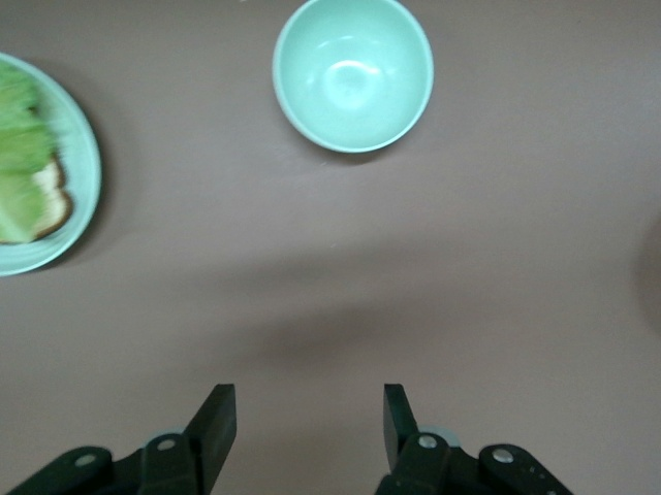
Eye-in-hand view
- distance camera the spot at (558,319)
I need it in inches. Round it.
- 17 inches.
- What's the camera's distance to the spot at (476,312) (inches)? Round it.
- 17 inches.
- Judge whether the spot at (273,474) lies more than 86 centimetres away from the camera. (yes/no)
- No.
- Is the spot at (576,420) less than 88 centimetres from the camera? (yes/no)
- Yes.
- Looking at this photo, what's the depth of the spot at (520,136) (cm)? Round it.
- 41 centimetres.
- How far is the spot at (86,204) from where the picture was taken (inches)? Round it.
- 15 inches.
